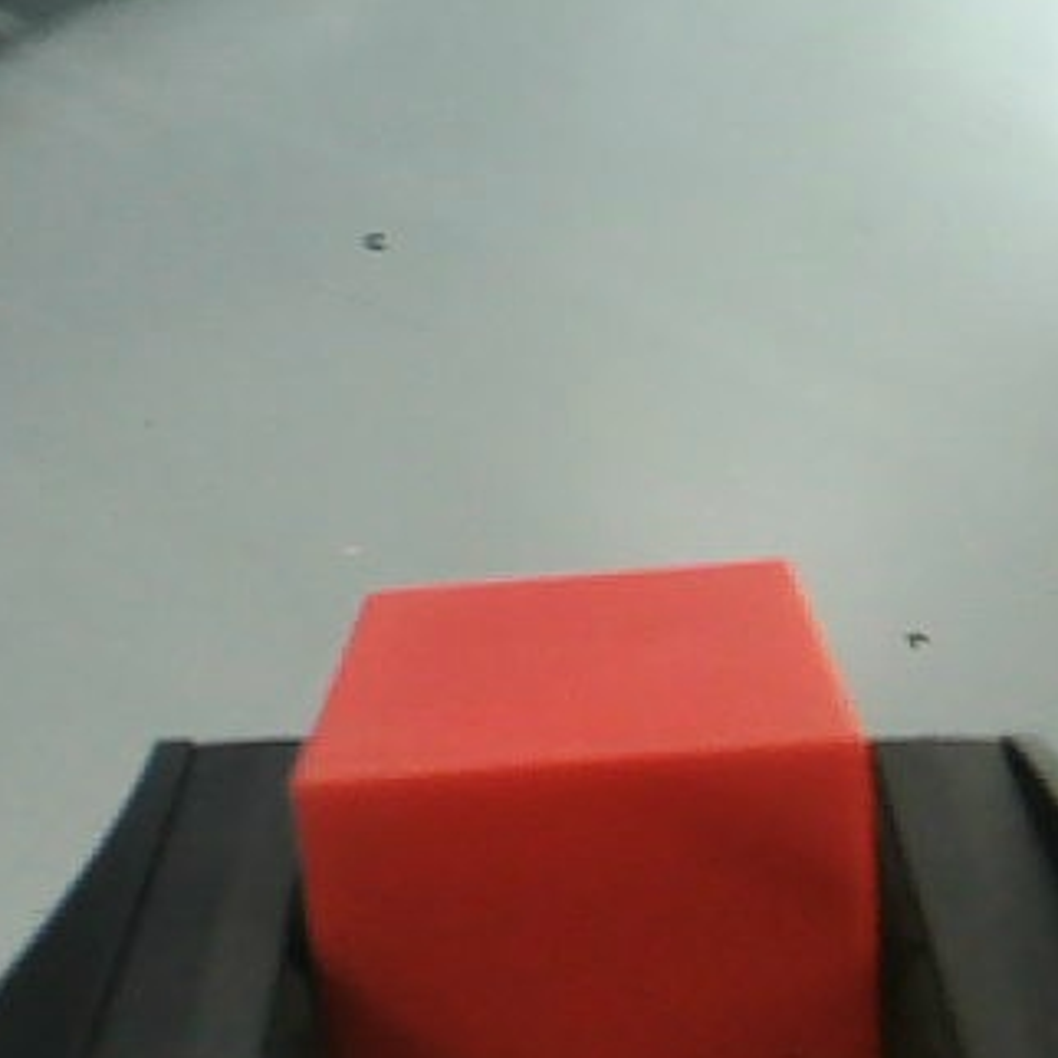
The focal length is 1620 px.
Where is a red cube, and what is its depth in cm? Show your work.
Position in the image: (586, 793)
Opposite edges: (313, 933), (877, 890)
Apparent span = sqrt((877 - 313)**2 + (933 - 890)**2) = 566 px
Actual span ~ 3.6 cm
Depth = focal length * actual span / apparent span = 1620 * 3.6 / 566 = 10.3 cm
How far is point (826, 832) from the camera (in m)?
0.103
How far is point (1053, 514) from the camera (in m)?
1.622
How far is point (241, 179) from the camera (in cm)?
181.1
